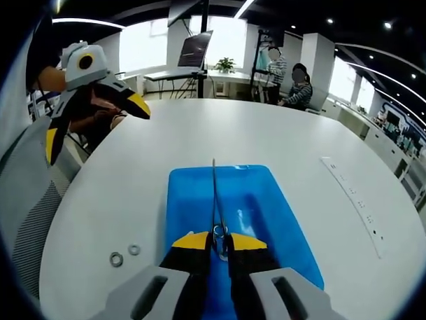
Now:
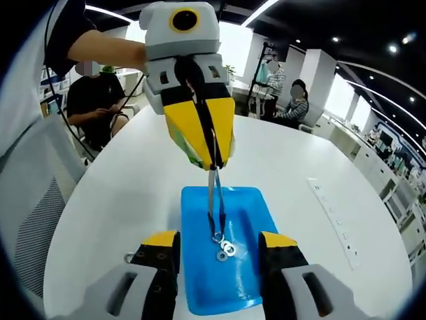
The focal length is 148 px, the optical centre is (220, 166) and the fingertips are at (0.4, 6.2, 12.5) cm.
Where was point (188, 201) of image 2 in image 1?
[181, 186]
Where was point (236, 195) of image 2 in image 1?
[244, 174]
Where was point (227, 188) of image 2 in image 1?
[233, 166]
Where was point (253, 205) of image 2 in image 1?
[263, 185]
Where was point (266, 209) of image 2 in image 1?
[277, 188]
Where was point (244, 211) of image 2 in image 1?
[252, 193]
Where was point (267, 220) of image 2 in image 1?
[280, 201]
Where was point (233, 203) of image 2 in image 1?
[241, 183]
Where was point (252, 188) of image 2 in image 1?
[261, 166]
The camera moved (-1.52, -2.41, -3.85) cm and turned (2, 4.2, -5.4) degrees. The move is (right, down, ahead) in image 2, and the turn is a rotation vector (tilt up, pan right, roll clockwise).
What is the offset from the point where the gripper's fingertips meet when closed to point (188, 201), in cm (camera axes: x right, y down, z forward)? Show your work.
Match in image 1: (181, 186)
Lens distortion: small
With the camera's turn undone = (181, 186) rotated by (-2, -4.2, 5.4) degrees = (167, 187)
Disparity in x = 167 - 188 = -21 px
Pixels from centre = 167 - 220 = -53 px
Depth = (focal length × move right - pixels from centre × move ahead) / disparity = (148 × (-1.52) - (-53) × (-3.85)) / (-21) = (-224.96 - 204.05) / (-21) = -429.01 / (-21) = 20.4 cm
Right of the camera ≈ -4.6 cm
Down from the camera ≈ 5.0 cm
From the fingertips = (right, down, depth) - fingertips = (-4.6, 5.0, 20.4) - (0.4, 6.2, 12.5) = (-5.0, -1.2, 7.9) cm
Is that point where the fingertips would close? no
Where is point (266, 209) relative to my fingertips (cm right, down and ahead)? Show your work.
Match in image 1: (277, 188)
Lens distortion: too large to triangulate
Estimated depth ≈ 20.2 cm
Right of the camera ≈ 6.6 cm
Down from the camera ≈ 6.3 cm
From the fingertips = (right, down, depth) - fingertips = (6.6, 6.3, 20.2) - (0.4, 6.2, 12.5) = (6.2, 0.1, 7.7) cm
Is that point where the fingertips would close? no
